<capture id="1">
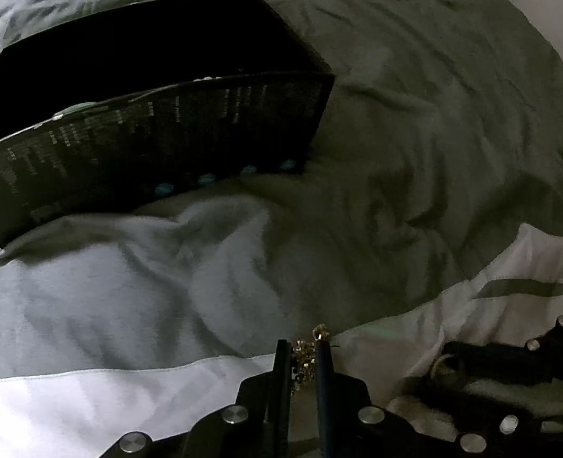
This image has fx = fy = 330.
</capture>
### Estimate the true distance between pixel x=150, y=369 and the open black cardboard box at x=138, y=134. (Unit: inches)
3.6

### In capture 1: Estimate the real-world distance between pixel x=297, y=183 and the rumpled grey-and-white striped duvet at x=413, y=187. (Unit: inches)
2.9

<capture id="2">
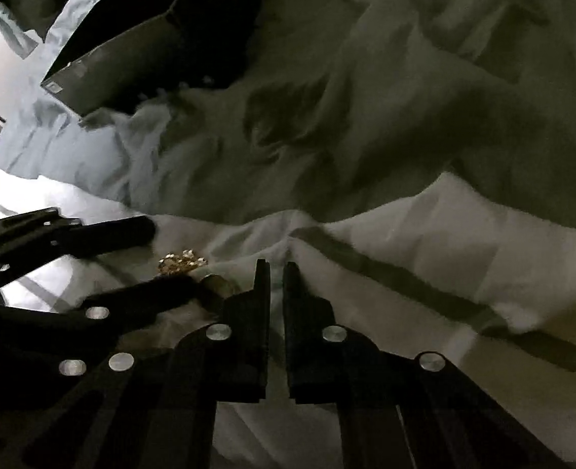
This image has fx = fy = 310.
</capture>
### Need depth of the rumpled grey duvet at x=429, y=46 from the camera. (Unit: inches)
3.7

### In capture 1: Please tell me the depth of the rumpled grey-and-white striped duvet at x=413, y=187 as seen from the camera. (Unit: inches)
7.4

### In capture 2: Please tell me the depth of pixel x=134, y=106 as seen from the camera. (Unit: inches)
8.1

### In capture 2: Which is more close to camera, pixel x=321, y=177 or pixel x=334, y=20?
pixel x=321, y=177

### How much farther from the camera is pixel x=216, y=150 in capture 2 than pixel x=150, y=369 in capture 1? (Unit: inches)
2.3

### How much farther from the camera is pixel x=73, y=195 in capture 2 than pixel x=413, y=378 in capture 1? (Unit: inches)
2.6

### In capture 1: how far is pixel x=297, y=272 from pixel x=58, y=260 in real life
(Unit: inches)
4.5

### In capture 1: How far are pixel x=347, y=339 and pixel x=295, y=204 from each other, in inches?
2.8

